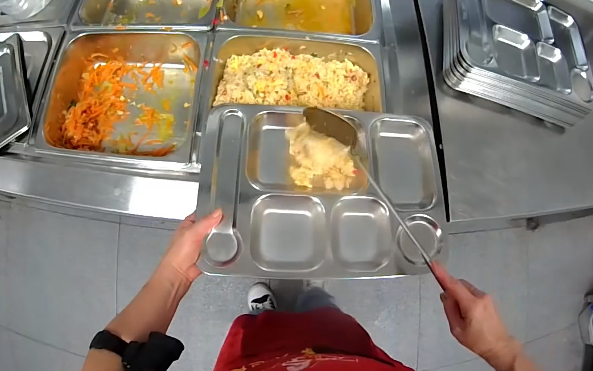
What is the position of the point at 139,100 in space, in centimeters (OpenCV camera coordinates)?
(-33.2, -16.8, 66.5)

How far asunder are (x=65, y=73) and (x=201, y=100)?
339 mm

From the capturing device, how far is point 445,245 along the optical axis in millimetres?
500

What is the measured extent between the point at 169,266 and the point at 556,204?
0.751 metres

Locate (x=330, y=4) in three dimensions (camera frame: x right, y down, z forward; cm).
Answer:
(7.9, -43.1, 75.5)

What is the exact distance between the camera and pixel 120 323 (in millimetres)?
362

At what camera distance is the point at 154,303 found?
39.7cm

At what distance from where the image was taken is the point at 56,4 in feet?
1.957

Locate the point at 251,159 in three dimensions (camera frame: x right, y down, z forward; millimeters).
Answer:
(-68, -38, 529)

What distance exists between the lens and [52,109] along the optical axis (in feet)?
1.839

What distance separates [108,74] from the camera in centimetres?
66.2

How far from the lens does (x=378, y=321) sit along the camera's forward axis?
140.5 cm

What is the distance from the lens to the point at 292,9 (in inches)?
28.88

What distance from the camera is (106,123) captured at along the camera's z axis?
645 millimetres
